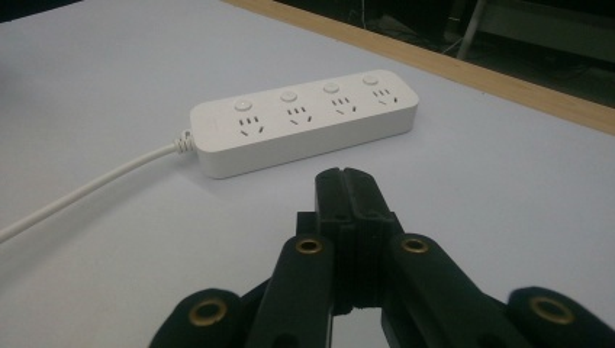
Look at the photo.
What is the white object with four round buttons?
A power strip
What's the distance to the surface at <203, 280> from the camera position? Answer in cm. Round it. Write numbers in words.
Twenty centimetres
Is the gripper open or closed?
Closed
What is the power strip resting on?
A white tabletop
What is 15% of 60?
15% of 60 is 9.
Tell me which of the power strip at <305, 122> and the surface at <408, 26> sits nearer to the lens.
The power strip at <305, 122>
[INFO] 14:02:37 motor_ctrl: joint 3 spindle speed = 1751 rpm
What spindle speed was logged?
1751 rpm
